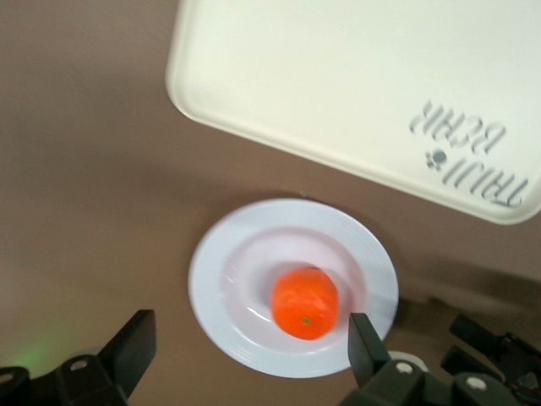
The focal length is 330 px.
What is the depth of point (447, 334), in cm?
37.7
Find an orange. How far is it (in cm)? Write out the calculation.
Position in the image: (305, 293)
Edges: (304, 267), (304, 338)
Span in the image = 338 - 267 = 71 px
Actual span ≈ 7.2 cm
Depth = focal length * actual span / span in the image = 330 * 7.2 / 71 = 33.5 cm
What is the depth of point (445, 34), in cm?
27.9
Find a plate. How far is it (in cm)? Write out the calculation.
Position in the image: (269, 237)
Edges: (188, 288), (397, 288)
Span in the image = 397 - 188 = 209 px
Actual span ≈ 22.3 cm
Depth = focal length * actual span / span in the image = 330 * 22.3 / 209 = 35.2 cm
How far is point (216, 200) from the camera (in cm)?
36.0
